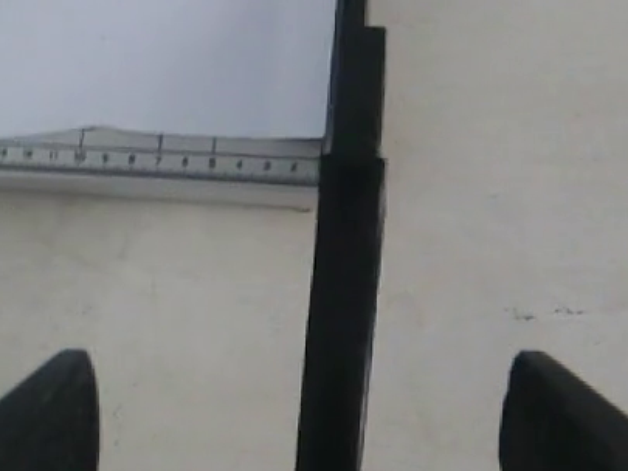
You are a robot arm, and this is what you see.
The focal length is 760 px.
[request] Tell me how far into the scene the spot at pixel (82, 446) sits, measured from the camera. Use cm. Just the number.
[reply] 11
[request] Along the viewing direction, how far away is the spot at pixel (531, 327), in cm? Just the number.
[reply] 29
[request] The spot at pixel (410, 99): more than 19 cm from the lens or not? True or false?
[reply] True
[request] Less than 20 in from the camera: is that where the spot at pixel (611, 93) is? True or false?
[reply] True
